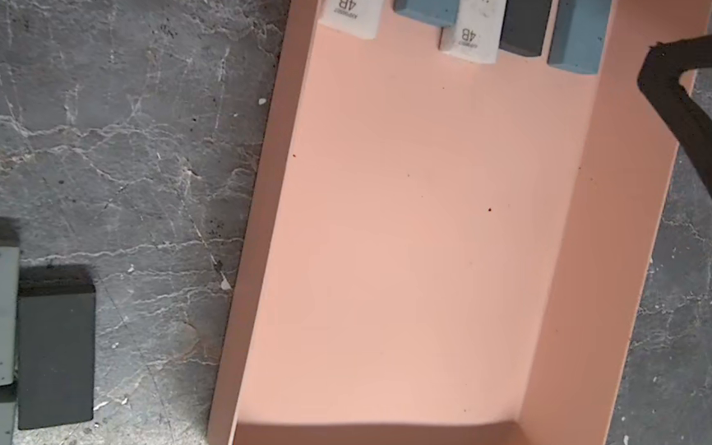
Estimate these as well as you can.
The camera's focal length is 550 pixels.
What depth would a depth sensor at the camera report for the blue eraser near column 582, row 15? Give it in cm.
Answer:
26.5
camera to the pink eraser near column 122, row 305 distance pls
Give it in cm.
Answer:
not in this picture
